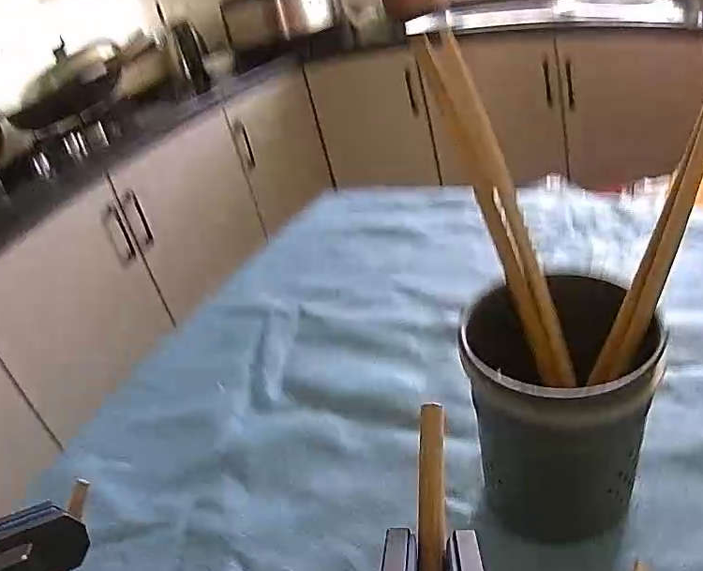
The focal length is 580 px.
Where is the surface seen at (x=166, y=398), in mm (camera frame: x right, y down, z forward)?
(-138, 79, 404)

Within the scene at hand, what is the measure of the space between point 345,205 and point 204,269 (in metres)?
0.80

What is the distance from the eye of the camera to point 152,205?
3.939ft

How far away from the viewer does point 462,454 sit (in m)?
0.29

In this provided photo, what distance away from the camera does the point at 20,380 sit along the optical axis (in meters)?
0.92

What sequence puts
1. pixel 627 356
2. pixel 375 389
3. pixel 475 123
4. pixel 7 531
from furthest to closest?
pixel 375 389 → pixel 475 123 → pixel 627 356 → pixel 7 531

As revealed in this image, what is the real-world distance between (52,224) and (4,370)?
280mm

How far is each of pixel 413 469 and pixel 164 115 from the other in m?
1.23

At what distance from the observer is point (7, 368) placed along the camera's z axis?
901 mm

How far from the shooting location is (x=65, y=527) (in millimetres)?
154

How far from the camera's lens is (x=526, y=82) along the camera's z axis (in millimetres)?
1350

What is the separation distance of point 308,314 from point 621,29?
1154mm

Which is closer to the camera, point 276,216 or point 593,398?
point 593,398

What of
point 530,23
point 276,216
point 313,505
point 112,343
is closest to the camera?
point 313,505

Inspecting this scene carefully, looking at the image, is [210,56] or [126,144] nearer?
[126,144]

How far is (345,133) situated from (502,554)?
1.56 metres

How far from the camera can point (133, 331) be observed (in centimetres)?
116.5

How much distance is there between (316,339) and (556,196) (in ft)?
0.93

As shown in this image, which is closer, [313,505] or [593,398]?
[593,398]

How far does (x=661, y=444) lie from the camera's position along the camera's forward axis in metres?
0.26

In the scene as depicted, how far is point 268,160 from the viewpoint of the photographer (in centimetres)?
153.5

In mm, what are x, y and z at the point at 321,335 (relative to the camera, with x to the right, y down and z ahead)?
(-22, 36, 423)

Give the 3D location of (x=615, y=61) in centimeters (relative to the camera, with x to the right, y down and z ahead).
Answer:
(60.2, -56.6, 120.8)
